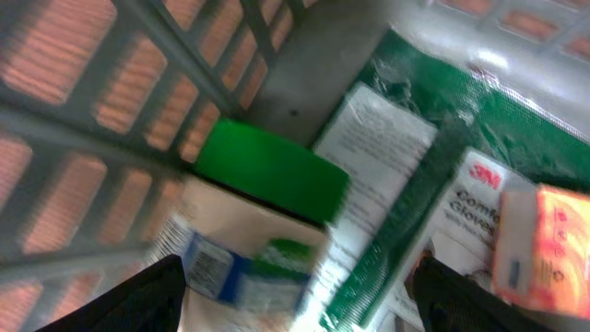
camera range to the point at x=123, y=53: 0.075 meters
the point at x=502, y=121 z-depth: 0.165 meters
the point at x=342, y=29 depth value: 0.181 meters
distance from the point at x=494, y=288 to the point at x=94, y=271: 0.172 meters
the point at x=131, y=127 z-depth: 0.089 meters
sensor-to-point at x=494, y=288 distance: 0.144 meters
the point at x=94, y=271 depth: 0.100 meters
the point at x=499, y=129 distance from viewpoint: 0.165 meters
